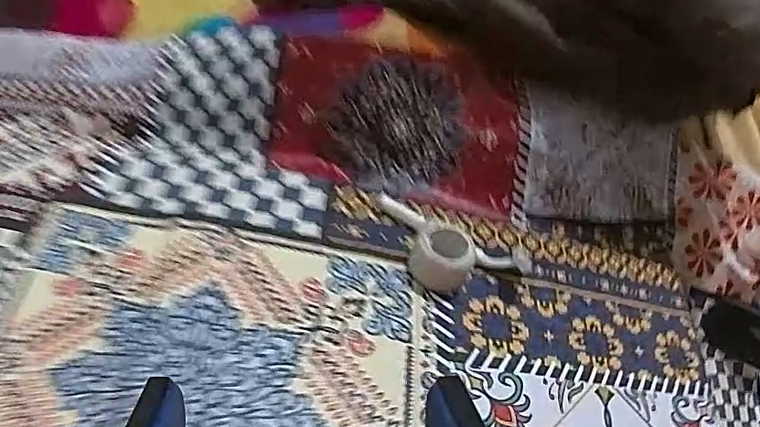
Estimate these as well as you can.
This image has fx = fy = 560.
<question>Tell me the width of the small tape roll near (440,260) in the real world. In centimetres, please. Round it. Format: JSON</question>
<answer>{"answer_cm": 4}</answer>
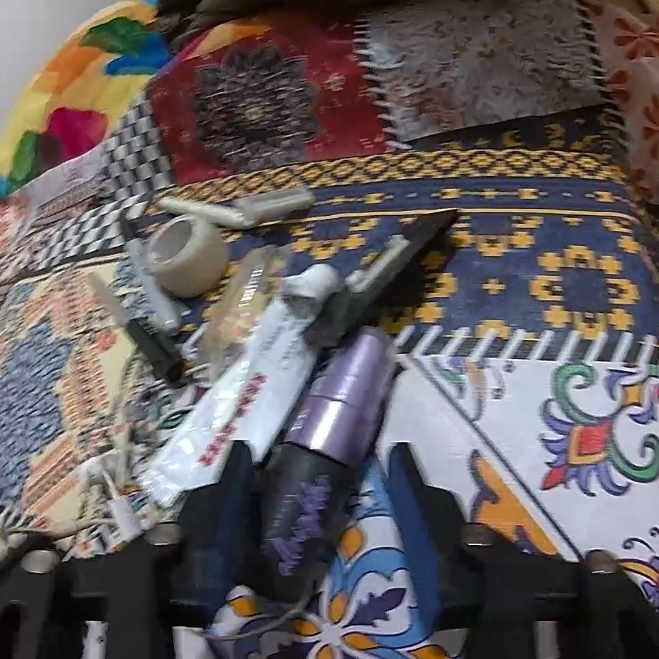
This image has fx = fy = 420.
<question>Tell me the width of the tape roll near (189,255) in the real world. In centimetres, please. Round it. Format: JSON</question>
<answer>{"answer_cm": 4}</answer>
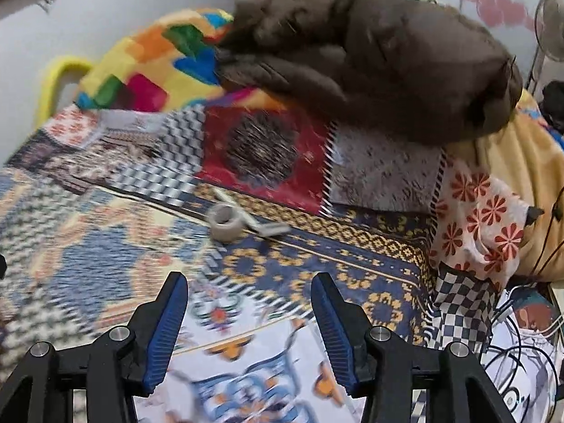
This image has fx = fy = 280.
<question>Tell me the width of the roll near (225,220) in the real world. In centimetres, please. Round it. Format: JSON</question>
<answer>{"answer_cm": 4}</answer>
